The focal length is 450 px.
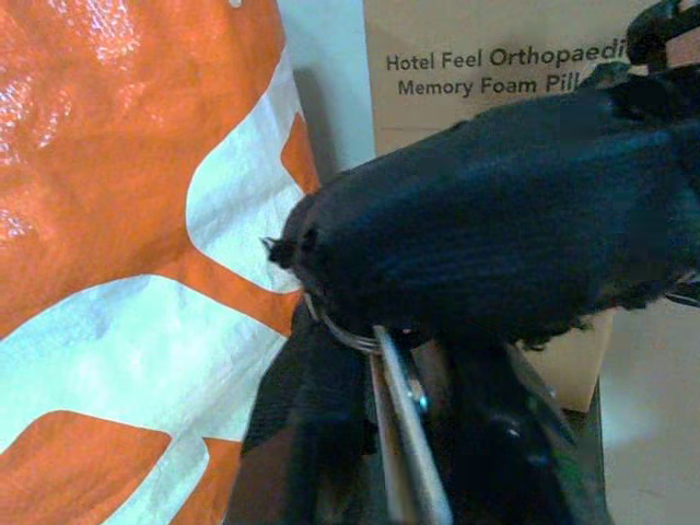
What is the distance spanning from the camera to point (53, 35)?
0.539 feet

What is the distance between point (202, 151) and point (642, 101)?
0.199 metres

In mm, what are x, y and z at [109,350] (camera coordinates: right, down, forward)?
(-110, 39, 199)

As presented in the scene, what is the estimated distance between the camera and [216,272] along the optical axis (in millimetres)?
238

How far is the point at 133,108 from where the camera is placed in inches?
7.40

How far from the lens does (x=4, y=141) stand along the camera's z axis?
0.156m

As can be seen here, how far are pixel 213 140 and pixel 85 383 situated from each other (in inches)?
4.99

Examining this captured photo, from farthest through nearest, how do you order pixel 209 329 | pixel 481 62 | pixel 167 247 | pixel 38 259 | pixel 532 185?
1. pixel 481 62
2. pixel 209 329
3. pixel 167 247
4. pixel 38 259
5. pixel 532 185

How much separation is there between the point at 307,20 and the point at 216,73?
0.989ft

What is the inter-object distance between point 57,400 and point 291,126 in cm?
19.4

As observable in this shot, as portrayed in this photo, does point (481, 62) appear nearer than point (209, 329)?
No

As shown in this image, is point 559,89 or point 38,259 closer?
point 38,259

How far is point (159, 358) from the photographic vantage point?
0.715ft

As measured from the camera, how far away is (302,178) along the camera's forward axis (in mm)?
294

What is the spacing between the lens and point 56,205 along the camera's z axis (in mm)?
171

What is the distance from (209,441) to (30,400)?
9.7cm

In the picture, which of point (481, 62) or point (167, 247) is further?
point (481, 62)

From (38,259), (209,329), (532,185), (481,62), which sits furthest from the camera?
(481,62)

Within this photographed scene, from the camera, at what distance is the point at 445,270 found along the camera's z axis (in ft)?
0.187

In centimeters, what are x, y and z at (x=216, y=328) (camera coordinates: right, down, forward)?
(-7.5, 3.5, 24.3)

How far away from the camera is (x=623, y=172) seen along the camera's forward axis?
5.1 centimetres

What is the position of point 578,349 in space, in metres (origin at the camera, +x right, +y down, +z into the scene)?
(0.180, 0.068, 0.356)

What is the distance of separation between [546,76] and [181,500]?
318 millimetres
